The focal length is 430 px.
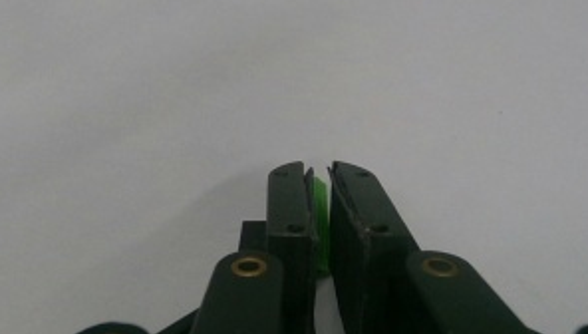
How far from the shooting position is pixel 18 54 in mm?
131

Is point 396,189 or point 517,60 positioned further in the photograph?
point 517,60

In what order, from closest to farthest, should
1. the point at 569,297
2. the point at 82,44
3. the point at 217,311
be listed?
the point at 217,311, the point at 569,297, the point at 82,44

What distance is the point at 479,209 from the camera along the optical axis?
12.4cm

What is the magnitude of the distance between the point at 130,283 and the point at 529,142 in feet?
0.406

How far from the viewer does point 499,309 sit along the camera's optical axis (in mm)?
61

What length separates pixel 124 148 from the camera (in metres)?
0.120

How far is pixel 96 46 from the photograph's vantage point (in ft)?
0.446

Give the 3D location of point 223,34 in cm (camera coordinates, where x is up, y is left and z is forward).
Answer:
(4.4, 2.4, 14.4)

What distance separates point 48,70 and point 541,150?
6.06 inches

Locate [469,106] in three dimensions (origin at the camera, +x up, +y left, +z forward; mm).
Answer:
(19, -56, 141)

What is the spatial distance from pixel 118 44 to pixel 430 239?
0.112 metres

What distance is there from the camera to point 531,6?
167mm

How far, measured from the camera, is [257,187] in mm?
119

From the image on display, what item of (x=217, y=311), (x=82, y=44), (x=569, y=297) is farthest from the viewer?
(x=82, y=44)

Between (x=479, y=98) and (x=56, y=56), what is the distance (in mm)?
136

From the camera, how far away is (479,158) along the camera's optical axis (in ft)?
0.435

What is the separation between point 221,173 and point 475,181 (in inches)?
2.91

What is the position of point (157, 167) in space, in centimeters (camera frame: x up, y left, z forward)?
(0.0, 3.8, 11.8)

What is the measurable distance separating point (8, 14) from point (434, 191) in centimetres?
14.6

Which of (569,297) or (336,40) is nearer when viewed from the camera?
(569,297)

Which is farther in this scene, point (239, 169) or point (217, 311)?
point (239, 169)

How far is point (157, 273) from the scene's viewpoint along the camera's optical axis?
10.5cm
